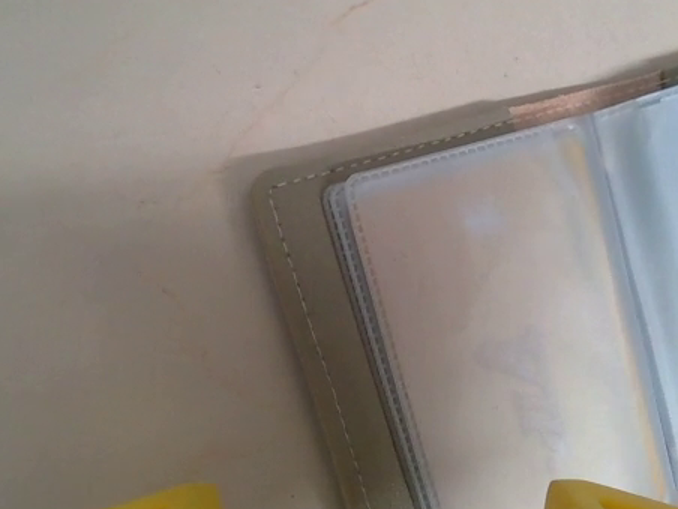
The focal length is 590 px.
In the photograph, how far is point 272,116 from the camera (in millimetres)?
117

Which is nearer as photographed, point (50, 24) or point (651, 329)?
point (50, 24)

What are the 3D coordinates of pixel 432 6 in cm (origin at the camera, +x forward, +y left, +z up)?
(12.6, -2.0, 5.2)

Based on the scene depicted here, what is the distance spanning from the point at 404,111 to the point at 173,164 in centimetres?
4.8

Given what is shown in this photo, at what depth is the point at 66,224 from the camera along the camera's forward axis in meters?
0.107

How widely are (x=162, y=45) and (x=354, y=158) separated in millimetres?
41

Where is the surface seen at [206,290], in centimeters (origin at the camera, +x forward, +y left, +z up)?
(11.3, 2.5, -0.7)

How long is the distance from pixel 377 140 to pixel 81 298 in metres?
0.064

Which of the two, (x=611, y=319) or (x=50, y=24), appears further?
(x=611, y=319)

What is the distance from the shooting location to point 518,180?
127mm

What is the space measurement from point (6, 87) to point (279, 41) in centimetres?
4.9

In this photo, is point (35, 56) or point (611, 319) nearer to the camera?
point (35, 56)

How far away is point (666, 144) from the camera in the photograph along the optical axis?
0.131 metres

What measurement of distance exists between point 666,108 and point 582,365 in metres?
0.062

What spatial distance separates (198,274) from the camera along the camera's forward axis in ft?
0.369

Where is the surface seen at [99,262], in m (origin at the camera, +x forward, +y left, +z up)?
(0.108, 0.043, -0.001)

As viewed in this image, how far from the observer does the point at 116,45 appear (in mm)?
110

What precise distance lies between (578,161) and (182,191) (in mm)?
85

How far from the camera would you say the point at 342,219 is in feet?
0.393

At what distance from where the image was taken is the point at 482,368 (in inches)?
4.77

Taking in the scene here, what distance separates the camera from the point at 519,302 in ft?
0.409
